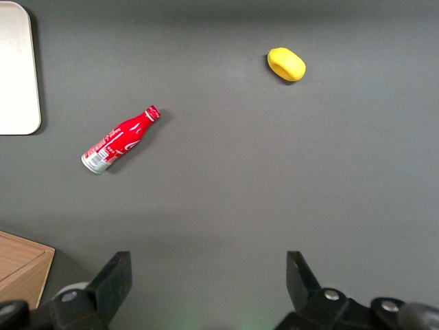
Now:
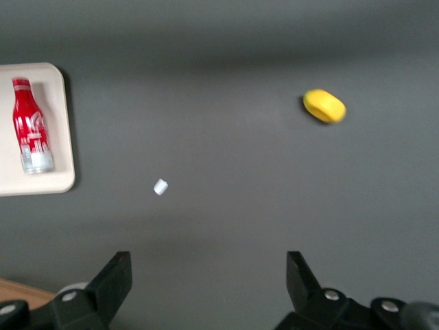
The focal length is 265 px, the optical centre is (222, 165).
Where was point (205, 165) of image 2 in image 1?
[170, 116]
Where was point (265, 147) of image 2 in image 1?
[229, 102]
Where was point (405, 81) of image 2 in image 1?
[366, 47]
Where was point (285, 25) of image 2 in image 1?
out of view
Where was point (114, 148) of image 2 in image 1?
[81, 94]
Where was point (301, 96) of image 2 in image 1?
[265, 53]
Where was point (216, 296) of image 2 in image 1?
[175, 244]
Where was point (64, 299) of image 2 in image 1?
on the gripper
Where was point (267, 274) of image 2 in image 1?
[225, 226]
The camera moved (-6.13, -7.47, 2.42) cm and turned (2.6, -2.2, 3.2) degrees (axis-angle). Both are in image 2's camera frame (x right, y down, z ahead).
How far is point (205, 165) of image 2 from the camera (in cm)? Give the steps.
Match in image 1: (170, 116)
Lens distortion: small
Corrected for the turn = (170, 116) rotated by (-2.6, 2.2, -3.2) degrees = (179, 131)
Shift in y = 131 - 165 = -34 px
Pixels from centre = 131 - 165 = -34 px
Depth = (focal length × move down - pixels from centre × move ahead) / shift = (265 × (-7.47) - (-34) × 2.42) / (-34) = (-1979.55 - (-82.28)) / (-34) = -1897.27 / (-34) = 55.8 cm
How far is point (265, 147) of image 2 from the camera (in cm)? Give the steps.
Match in image 1: (229, 102)
Lens distortion: small
Corrected for the turn = (229, 102) rotated by (-2.6, 2.2, -3.2) degrees = (236, 114)
Shift in y = 114 - 147 = -33 px
Pixels from centre = 114 - 165 = -51 px
Depth = (focal length × move down - pixels from centre × move ahead) / shift = (265 × (-7.47) - (-51) × 2.42) / (-33) = (-1979.55 - (-123.42)) / (-33) = -1856.13 / (-33) = 56.2 cm
